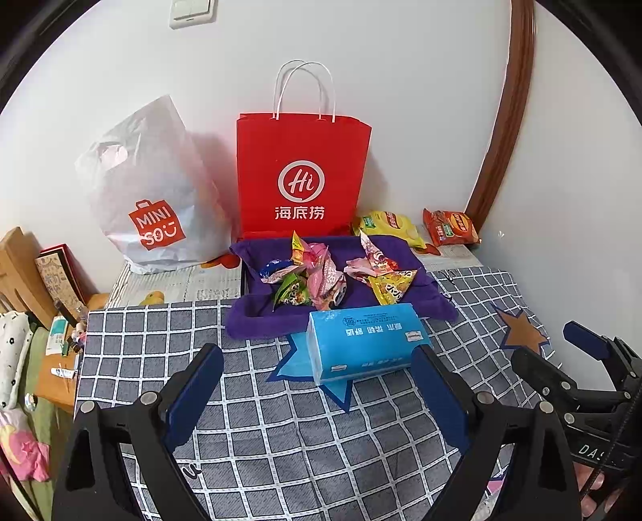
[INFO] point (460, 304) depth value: 43 cm
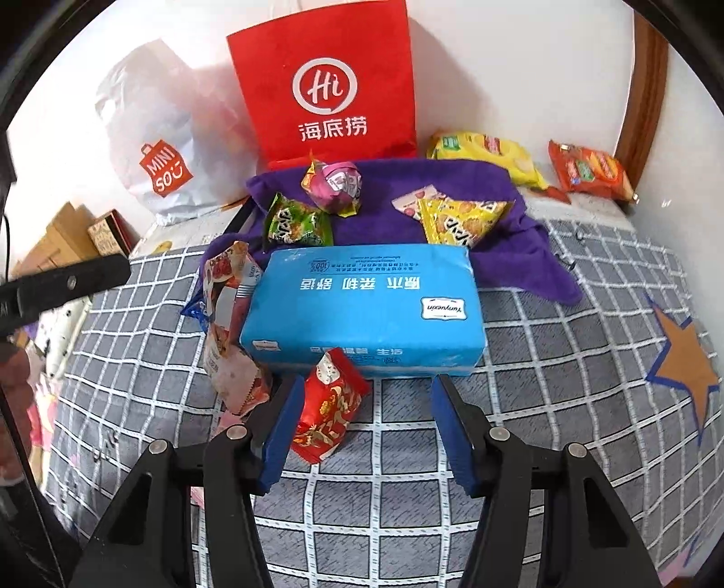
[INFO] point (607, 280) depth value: 22 cm
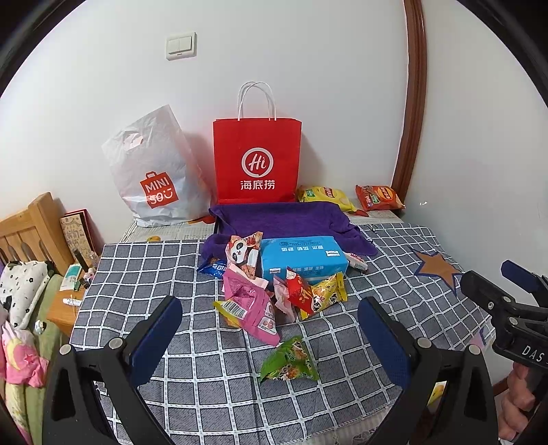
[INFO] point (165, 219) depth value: 54 cm
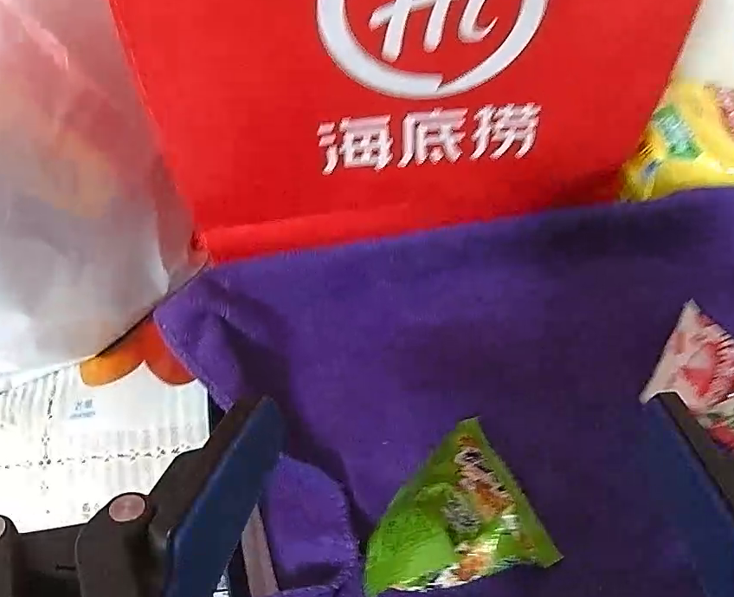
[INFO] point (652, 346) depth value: 24 cm
